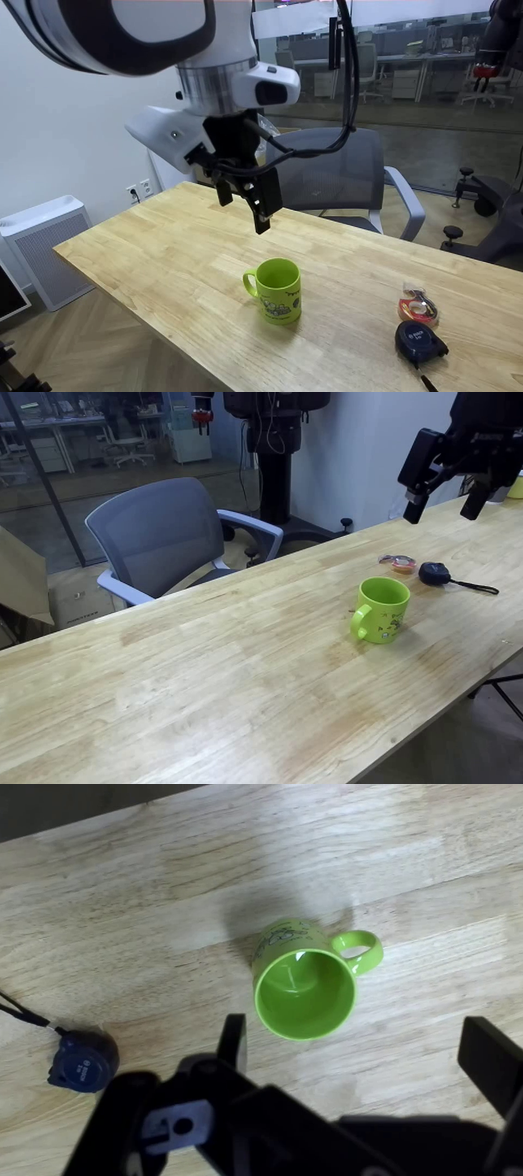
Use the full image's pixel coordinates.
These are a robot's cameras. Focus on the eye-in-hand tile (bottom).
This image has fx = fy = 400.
- How far back from the lens is point (170, 847)? Tell me briefly.
- The camera sees point (170, 847) at a depth of 0.366 m.
- What is the Euclidean distance between the mug @ (305, 996) and point (141, 858)? Use a full sentence.
- The straight-line distance between the mug @ (305, 996) and point (141, 858) is 0.202 m.
- So how far away from us is the mug @ (305, 996) in this picture? Use a full sentence.
- The mug @ (305, 996) has a depth from the camera of 0.403 m.
- How far is point (294, 801) from me, looking through this camera? Tell me briefly.
- The camera sees point (294, 801) at a depth of 0.354 m.
- Say the depth of point (17, 818). Tell me briefly.
- The scene depth at point (17, 818) is 1.049 m.
- How far back from the lens is point (427, 1138)? Tell me briefly.
- Looking through the camera, point (427, 1138) is about 0.088 m away.
- What's the range from the camera to point (141, 858)? Tell me briefly.
- In camera coordinates, point (141, 858) has a depth of 0.369 m.
- What's the range from the camera to point (412, 1134)? Tell me briefly.
- Point (412, 1134) has a depth from the camera of 0.090 m.
